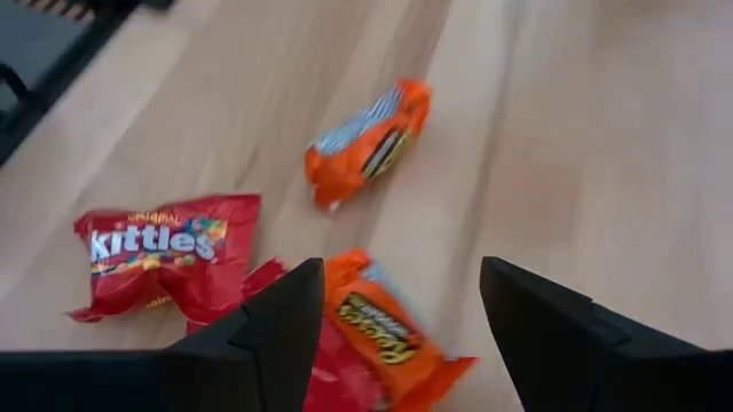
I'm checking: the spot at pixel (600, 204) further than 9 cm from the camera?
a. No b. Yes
b
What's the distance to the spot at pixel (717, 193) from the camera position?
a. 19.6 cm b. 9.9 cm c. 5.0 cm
a
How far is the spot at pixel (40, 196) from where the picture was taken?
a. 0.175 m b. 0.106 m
a
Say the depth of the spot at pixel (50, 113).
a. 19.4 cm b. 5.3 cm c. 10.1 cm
a
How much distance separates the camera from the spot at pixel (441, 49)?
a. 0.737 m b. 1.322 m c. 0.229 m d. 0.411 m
c
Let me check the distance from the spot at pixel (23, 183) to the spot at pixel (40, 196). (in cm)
1.2 cm
